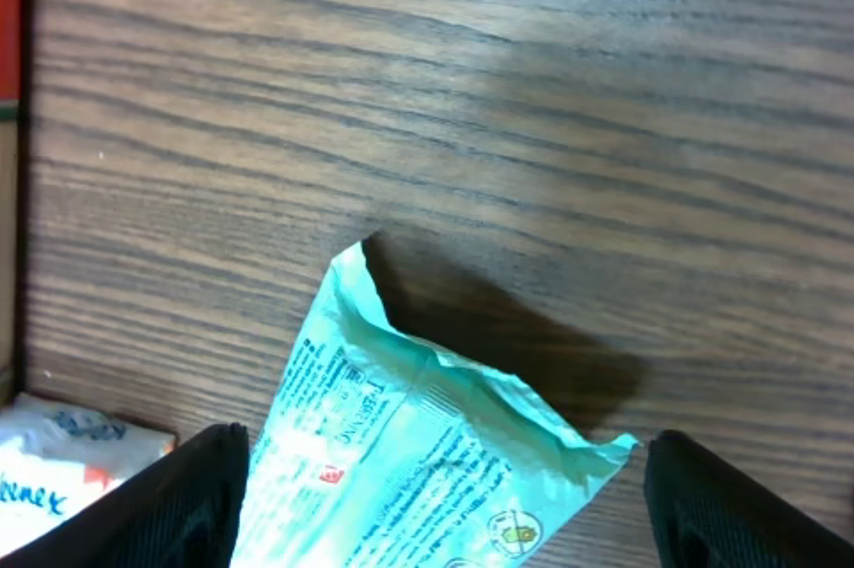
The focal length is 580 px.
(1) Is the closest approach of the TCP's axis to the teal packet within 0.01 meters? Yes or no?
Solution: No
